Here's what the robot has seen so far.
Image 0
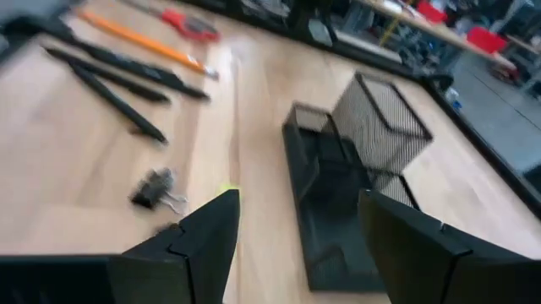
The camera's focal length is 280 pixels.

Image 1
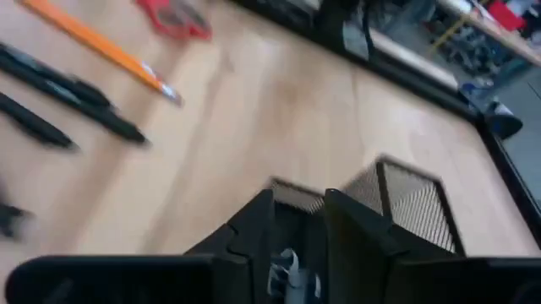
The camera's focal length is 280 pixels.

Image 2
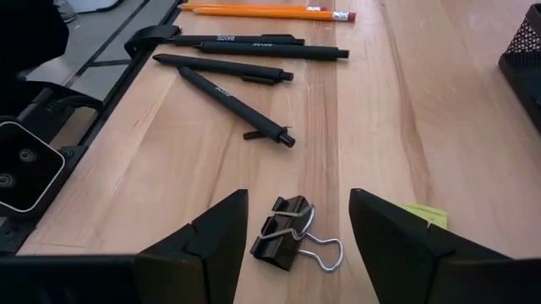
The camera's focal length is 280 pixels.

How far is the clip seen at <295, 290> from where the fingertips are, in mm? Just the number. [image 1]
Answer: 104
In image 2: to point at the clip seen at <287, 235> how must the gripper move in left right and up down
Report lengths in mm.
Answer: 3 to the left; 23 down
